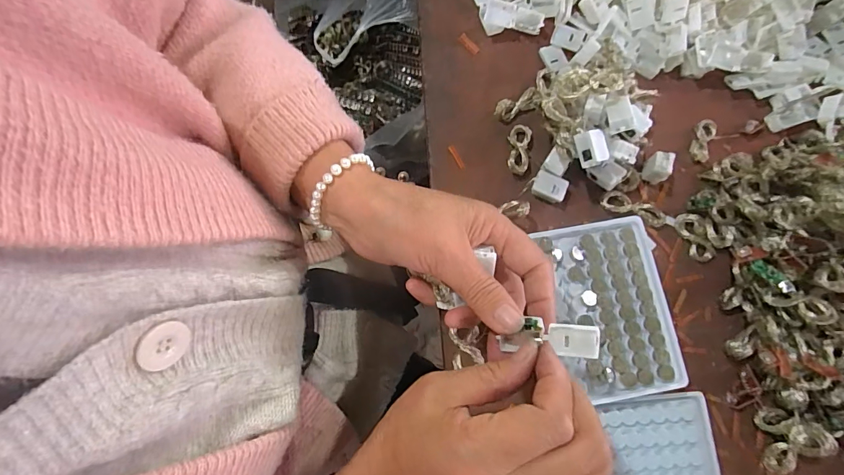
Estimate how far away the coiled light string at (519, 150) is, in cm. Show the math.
Endpoints: (521, 124), (516, 176)
Physical size ≈ 4.5 cm
Apparent size = √((521 − 516)² + (176 − 124)²) = 52 px
Focal length ≈ 410 px
Distance from the camera = focal length × physical size ÷ apparent size = 410 × 4.5 ÷ 52 = 35.5 cm
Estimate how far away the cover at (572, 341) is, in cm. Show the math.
Endpoints: (544, 339), (600, 343)
Physical size ≈ 3.2 cm
Apparent size = √((600 − 544)² + (343 − 339)²) = 56 px
Distance from the camera = focal length × physical size ÷ apparent size = 410 × 3.2 ÷ 56 = 23.4 cm
